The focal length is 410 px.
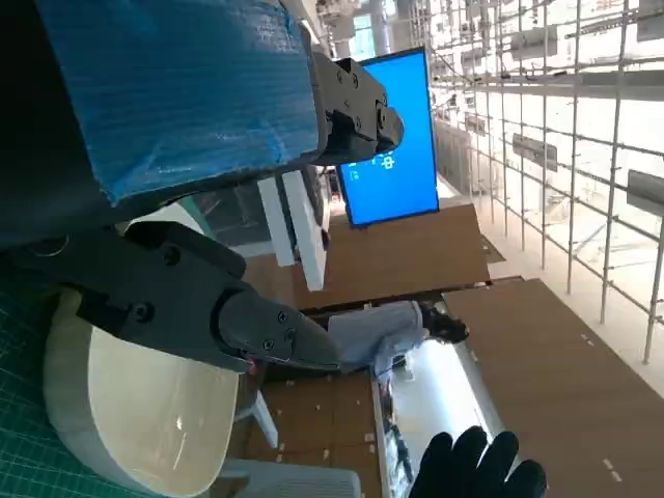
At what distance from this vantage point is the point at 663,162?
115.97 inches

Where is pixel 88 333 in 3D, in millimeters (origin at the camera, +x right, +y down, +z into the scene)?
(-148, 50, 247)

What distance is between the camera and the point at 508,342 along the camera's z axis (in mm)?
2971

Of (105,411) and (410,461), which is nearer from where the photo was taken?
(105,411)

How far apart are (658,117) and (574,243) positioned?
1.336 metres

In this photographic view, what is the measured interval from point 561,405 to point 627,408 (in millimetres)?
351

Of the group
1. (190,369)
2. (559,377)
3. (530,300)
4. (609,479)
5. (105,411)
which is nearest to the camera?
(105,411)

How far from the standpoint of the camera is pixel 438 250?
12.354ft

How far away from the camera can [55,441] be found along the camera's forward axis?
25.6 centimetres

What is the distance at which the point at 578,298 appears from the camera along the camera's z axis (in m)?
3.468

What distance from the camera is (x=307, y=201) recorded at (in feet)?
4.539

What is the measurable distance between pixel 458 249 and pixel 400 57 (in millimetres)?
2705

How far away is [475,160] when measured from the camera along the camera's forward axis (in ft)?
16.549

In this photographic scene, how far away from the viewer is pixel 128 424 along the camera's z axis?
328mm

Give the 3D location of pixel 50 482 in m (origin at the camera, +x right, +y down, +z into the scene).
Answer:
(-0.172, 0.142, 0.248)

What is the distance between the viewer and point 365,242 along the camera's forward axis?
3925mm

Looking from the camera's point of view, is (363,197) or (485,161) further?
(485,161)

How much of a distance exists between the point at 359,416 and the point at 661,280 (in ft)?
8.347

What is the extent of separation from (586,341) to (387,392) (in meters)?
1.476

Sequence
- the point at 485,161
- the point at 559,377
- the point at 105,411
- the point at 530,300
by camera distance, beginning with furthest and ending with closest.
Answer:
the point at 485,161 → the point at 530,300 → the point at 559,377 → the point at 105,411

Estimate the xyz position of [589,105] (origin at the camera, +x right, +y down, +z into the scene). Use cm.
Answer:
(225.0, -127.0, 349.6)

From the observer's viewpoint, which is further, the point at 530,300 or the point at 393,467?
the point at 530,300

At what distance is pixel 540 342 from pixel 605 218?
58.15 inches
